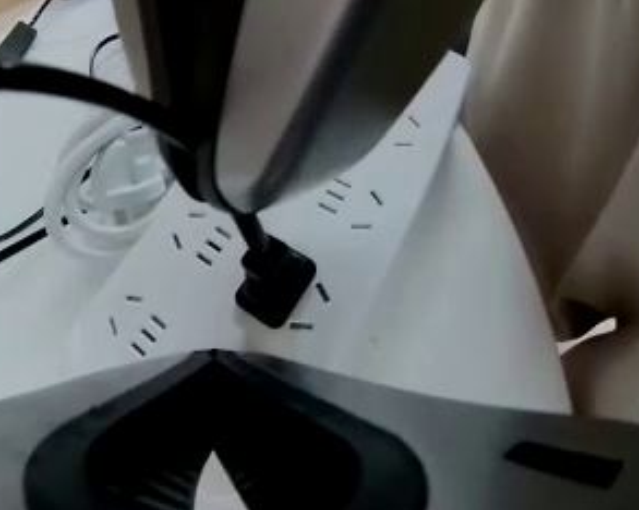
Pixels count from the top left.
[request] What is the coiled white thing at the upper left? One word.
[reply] Cable
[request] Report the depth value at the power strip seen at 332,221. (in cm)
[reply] 12.6 cm
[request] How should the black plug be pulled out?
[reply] Grip its body and pull straight out, not by the cord.
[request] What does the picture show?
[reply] A robot gripper is over a white power strip with a black plug in it, on a white surface with cables and a beige curtain-like cloth nearby.
